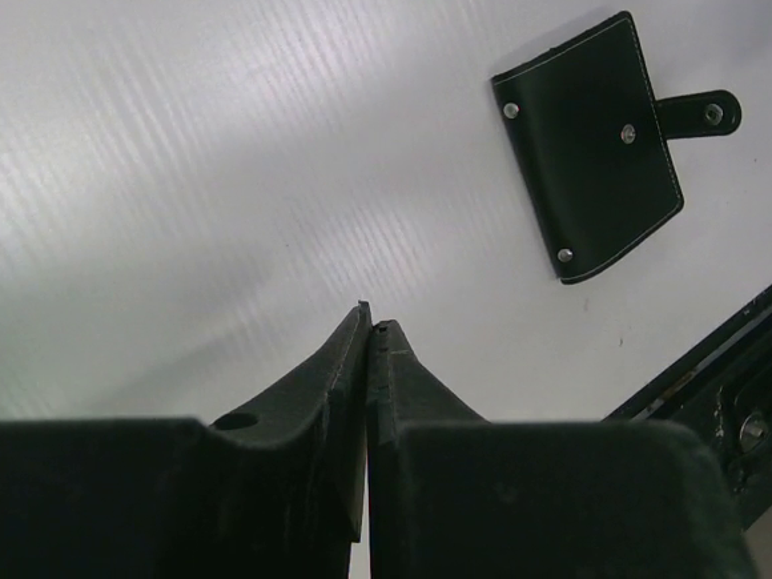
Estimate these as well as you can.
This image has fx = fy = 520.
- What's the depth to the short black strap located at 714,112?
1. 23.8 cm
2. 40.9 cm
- 1.
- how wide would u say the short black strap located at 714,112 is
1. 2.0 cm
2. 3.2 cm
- 1.
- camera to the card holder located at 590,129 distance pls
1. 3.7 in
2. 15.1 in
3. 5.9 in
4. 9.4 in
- 4.
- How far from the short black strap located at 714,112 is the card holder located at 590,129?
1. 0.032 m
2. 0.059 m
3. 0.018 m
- 2.
